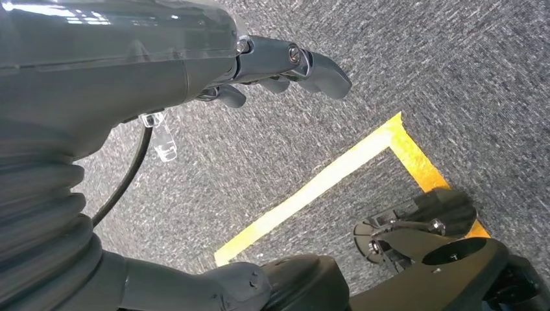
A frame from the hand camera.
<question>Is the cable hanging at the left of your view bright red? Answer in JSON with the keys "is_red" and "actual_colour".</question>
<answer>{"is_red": false, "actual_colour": "black"}</answer>
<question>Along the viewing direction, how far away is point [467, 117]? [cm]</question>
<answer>41.0</answer>
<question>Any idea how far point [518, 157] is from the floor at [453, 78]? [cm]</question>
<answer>14.1</answer>
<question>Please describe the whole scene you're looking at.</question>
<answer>I'm looking down at a speckled grey carpeted floor, with strips of yellow tape meeting at a corner. Dark grey and black robot parts fill much of the left side and the bottom of the view, including a hand with curved fingers at the top. A black cable hangs near the left, next to a small piece of something clear.</answer>
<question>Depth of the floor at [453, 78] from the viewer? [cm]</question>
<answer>41.2</answer>
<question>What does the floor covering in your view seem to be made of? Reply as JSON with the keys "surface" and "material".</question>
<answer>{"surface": "floor", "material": "carpet-like woven textile"}</answer>
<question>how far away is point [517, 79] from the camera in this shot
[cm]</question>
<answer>37.3</answer>
